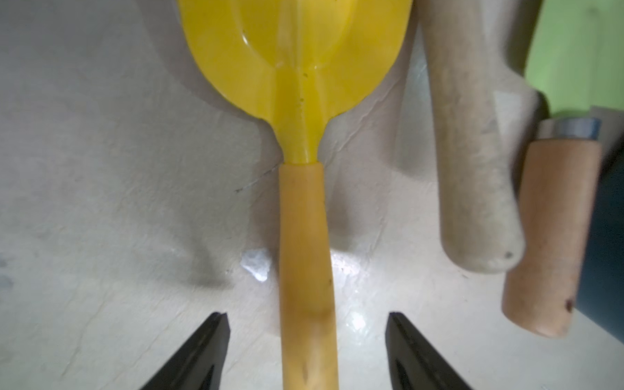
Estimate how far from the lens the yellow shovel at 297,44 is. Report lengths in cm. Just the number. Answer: 7.7
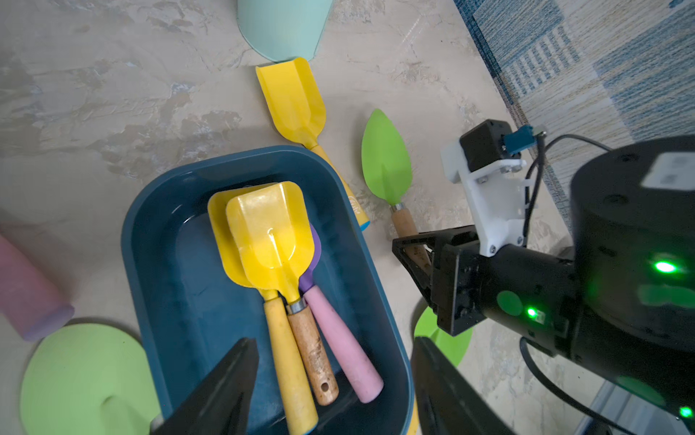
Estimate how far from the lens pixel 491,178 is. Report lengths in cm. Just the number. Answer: 17.6
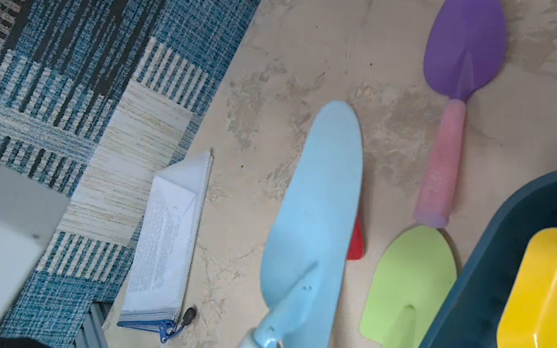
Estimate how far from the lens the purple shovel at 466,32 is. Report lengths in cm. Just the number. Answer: 31.4
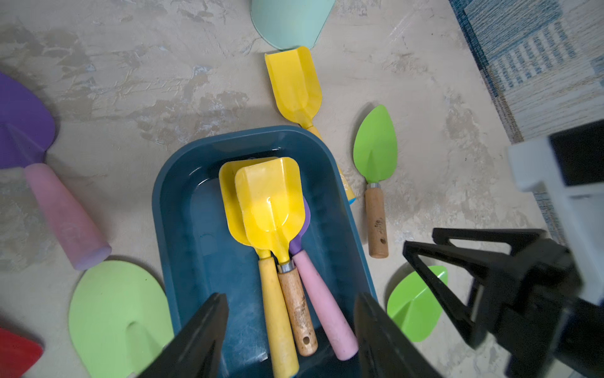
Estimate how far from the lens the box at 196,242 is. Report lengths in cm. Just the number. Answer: 21.5
